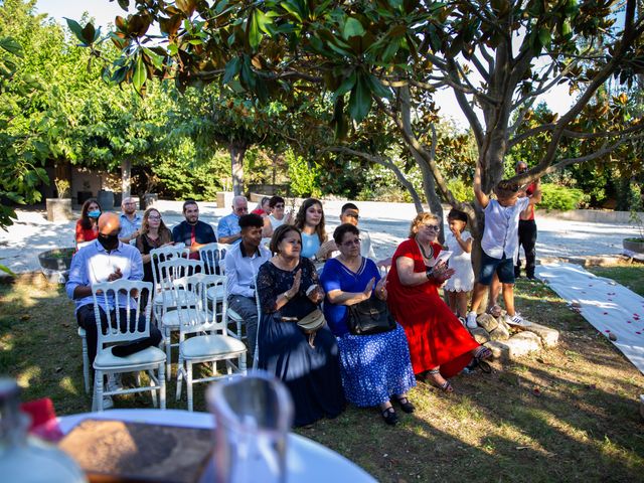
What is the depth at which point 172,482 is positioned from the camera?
123cm

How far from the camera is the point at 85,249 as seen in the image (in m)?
4.45

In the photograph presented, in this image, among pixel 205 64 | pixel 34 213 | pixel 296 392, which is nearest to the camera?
pixel 296 392

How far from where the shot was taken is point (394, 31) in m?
3.22

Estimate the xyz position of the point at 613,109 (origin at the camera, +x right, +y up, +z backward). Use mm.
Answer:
(4050, 1840, -7168)

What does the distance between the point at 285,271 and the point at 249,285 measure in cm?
83

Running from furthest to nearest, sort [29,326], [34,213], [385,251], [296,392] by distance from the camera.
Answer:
[34,213] > [385,251] > [29,326] > [296,392]

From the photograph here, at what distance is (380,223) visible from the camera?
1827cm

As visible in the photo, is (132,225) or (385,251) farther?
(385,251)

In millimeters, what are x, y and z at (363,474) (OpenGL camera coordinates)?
(123, -684, -1515)

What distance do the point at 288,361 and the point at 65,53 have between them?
21.9 m

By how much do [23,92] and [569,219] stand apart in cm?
2134

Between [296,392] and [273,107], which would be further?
[273,107]

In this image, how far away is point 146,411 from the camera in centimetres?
179

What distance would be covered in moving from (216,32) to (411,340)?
3209 mm

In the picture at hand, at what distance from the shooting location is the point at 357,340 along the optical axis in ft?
14.5

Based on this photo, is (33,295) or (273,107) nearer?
(33,295)

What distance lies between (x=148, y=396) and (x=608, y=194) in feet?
78.4

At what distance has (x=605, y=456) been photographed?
359 centimetres

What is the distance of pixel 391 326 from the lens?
4520mm

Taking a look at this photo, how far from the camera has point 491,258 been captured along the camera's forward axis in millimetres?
5523

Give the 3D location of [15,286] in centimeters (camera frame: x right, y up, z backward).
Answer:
(-501, -73, -843)

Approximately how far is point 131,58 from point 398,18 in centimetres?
204
